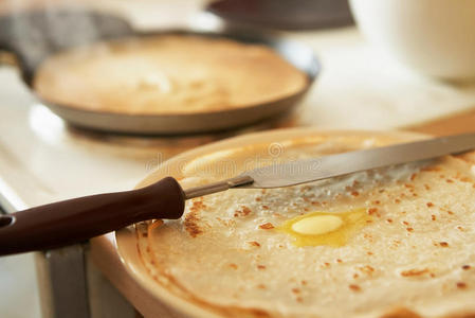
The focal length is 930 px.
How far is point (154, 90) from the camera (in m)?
0.790
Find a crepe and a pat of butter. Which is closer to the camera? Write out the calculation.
Crepe: at (166, 75), depth ≈ 83.0 cm
Pat of butter: at (317, 225), depth ≈ 54.7 cm
Depths: 54.7 < 83.0
Closer to the camera: pat of butter
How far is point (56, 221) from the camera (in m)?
0.507
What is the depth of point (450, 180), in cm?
59.4
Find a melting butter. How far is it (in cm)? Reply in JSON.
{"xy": [325, 227], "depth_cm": 54.6}
